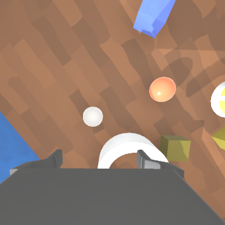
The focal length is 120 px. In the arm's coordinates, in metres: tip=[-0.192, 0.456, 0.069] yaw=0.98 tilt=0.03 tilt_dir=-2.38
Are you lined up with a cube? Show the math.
Cube: at (153, 16)
Going straight down, the gripper lands at: (102, 137)
Gap right in the image: about 0.062 m
Gap up in the image: about 0.166 m
Image right, in the arm's axes = (cos(yaw), sin(yaw)) = (cos(0.98), sin(0.98)) = (0.557, 0.830)
Image up, in the arm's axes = (-sin(yaw), cos(yaw)) = (-0.830, 0.557)
Move = gap right * image right + gap up * image up = 0.062 * (0.557, 0.830) + 0.166 * (-0.830, 0.557) = (-0.103, 0.144) m
New position = tip + move = (-0.192, 0.456) + (-0.103, 0.144) = (-0.295, 0.600) m
Distance to move = sqrt((-0.103)^2 + 0.144^2) = 0.177 m
Lined up (within 0.02 m)? 0.177 >= 0.02, so no
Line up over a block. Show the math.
Block: at (175, 147)
Going straight down, the gripper lands at: (102, 137)
Gap right in the image: about 0.112 m
Gap up in the image: about -0.007 m
Image right, in the arm's axes = (cos(yaw), sin(yaw)) = (cos(0.98), sin(0.98)) = (0.557, 0.830)
Image up, in the arm's axes = (-sin(yaw), cos(yaw)) = (-0.830, 0.557)
Move = gap right * image right + gap up * image up = 0.112 * (0.557, 0.830) + (-0.007) * (-0.830, 0.557) = (0.068, 0.089) m
New position = tip + move = (-0.192, 0.456) + (0.068, 0.089) = (-0.124, 0.545) m
Distance to move = sqrt(0.068^2 + 0.089^2) = 0.112 m
Lined up already (within 0.02 m)? 0.112 >= 0.02, so no
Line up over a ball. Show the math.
Ball: at (92, 116)
Going straight down, the gripper lands at: (102, 137)
Gap right in the image: about -0.013 m
Gap up in the image: about 0.041 m
Image right, in the arm's axes = (cos(yaw), sin(yaw)) = (cos(0.98), sin(0.98)) = (0.557, 0.830)
Image up, in the arm's axes = (-sin(yaw), cos(yaw)) = (-0.830, 0.557)
Move = gap right * image right + gap up * image up = -0.013 * (0.557, 0.830) + 0.041 * (-0.830, 0.557) = (-0.041, 0.012) m
New position = tip + move = (-0.192, 0.456) + (-0.041, 0.012) = (-0.233, 0.468) m
Distance to move = sqrt((-0.041)^2 + 0.012^2) = 0.043 m
Lined up already (within 0.02 m)? 0.043 >= 0.02, so no
